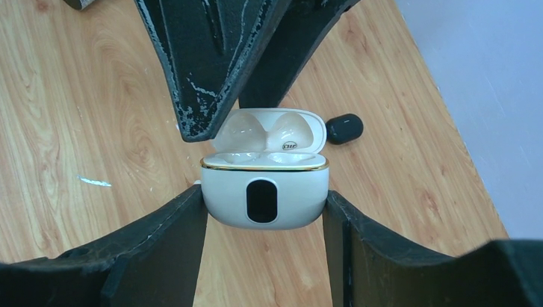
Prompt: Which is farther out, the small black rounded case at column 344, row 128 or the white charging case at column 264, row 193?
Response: the small black rounded case

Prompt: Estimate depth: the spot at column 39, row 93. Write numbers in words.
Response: thirty-three centimetres

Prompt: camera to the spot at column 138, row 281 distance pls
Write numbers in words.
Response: eight centimetres

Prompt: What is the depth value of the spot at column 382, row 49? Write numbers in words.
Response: fifty-seven centimetres

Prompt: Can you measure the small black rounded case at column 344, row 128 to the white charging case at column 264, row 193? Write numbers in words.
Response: thirty-five centimetres

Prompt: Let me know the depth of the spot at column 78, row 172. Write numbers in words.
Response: thirty-three centimetres

